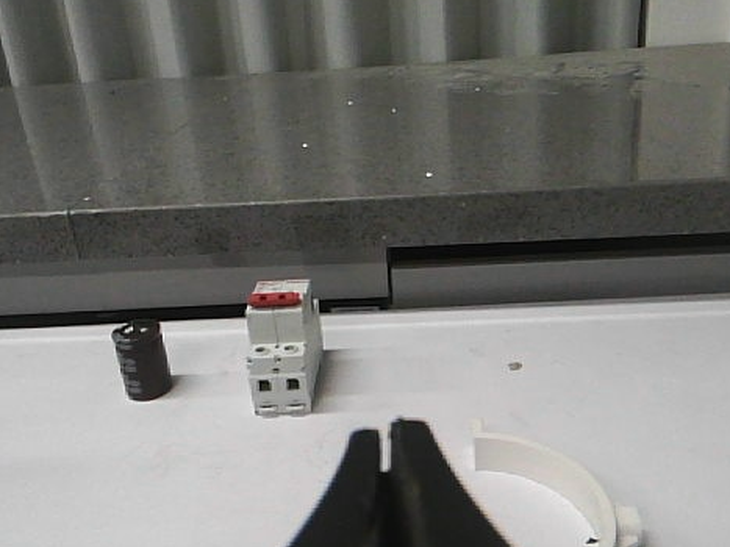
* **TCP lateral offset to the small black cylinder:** 6.2 in to the left
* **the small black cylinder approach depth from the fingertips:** 13.4 in
